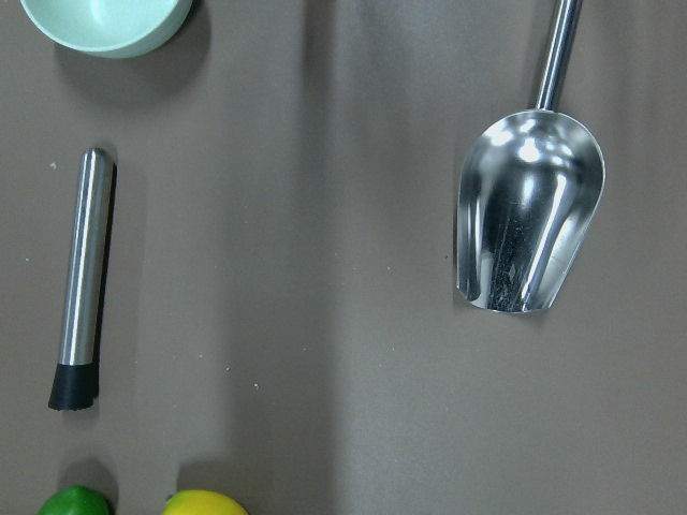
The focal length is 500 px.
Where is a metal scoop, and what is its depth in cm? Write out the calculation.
Pixel: (532, 171)
Edges: (483, 134), (602, 183)
Span in the image = sqrt((602 - 483)^2 + (183 - 134)^2) = 129 px
Real span: about 8.7 cm
Depth = focal length * real span / span in the image = 500 * 8.7 / 129 = 33.7 cm
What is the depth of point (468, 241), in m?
0.361
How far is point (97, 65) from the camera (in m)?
0.413
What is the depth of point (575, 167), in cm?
34.2
